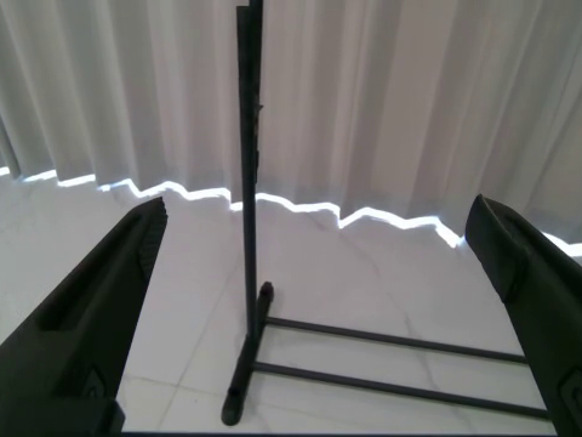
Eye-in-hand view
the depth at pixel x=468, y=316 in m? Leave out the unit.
1.092
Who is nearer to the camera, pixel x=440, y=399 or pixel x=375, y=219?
pixel x=440, y=399
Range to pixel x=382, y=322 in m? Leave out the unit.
1.060
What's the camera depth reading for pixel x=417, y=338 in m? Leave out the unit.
1.022
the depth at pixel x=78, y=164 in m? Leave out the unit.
1.572
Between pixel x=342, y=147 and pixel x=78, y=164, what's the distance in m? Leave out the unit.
1.063
